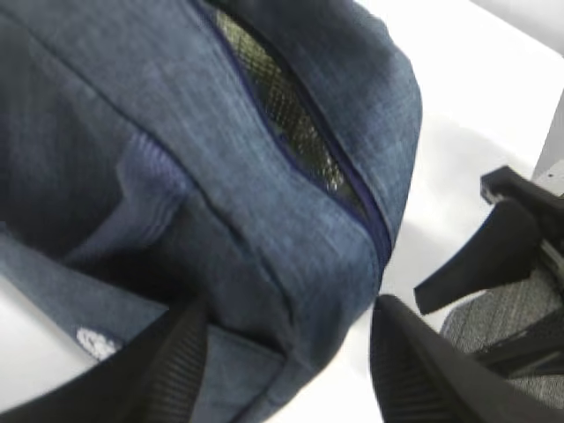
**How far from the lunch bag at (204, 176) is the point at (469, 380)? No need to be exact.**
~0.07 meters.

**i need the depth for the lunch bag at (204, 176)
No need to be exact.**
~0.11 meters.

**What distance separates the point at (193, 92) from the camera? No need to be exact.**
~0.12 meters.

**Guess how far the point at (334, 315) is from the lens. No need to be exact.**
~0.13 meters.

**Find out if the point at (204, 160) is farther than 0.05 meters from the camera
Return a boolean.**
True

